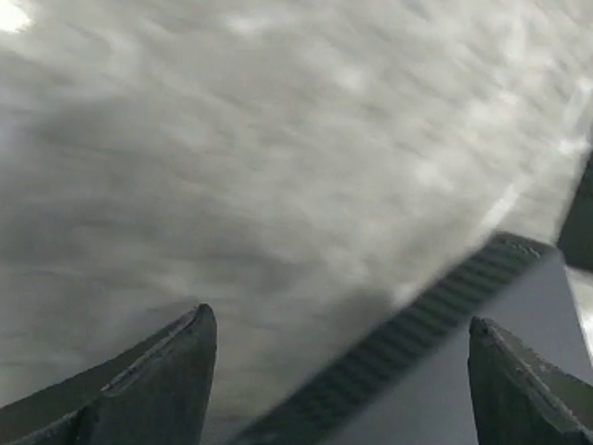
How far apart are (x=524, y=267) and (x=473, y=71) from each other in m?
0.06

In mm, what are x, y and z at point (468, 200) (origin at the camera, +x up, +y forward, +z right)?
(7, 192, 53)

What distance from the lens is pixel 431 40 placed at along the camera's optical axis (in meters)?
0.17

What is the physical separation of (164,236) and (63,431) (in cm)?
7.6

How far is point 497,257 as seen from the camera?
0.608ft

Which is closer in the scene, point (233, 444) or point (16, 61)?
point (16, 61)

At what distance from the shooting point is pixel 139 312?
0.503ft

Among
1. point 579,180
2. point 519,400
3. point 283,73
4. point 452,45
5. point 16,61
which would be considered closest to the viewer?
point 519,400

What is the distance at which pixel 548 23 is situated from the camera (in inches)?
7.60

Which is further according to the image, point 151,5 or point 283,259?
point 283,259

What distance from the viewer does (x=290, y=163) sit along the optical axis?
16.3cm

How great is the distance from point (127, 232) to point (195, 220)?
0.02 metres

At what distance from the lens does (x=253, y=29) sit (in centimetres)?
15.3

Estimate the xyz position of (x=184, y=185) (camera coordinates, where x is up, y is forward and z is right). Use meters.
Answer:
(0.009, 0.152, -0.026)

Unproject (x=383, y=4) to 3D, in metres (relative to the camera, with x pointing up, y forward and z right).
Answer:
(0.057, 0.167, 0.023)

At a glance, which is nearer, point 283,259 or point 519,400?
point 519,400

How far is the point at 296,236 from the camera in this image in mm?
168

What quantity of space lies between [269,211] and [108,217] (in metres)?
0.04

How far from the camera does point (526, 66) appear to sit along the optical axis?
0.19 metres

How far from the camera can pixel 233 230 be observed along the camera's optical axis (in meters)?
0.16

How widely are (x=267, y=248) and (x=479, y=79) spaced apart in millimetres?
82

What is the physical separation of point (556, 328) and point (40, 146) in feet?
0.49

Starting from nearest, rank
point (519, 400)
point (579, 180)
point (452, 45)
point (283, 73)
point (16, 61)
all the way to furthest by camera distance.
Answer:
point (519, 400) → point (16, 61) → point (283, 73) → point (452, 45) → point (579, 180)
